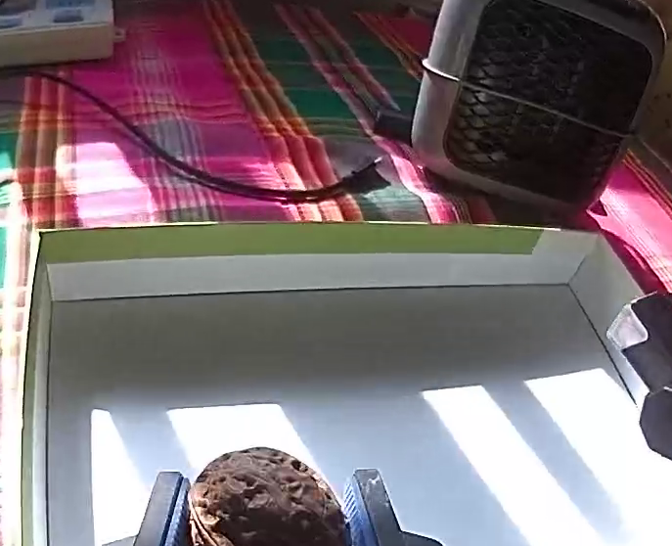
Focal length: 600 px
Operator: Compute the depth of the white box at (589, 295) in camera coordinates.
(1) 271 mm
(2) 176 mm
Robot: 1
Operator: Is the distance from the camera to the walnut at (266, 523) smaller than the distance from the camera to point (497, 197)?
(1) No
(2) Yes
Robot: 2
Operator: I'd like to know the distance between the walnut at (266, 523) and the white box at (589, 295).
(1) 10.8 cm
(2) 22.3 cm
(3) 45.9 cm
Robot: 2
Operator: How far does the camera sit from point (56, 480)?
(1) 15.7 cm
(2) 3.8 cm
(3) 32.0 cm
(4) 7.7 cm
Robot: 1
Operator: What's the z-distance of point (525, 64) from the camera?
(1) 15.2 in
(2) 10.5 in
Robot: 2
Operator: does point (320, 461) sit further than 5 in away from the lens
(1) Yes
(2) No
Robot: 1
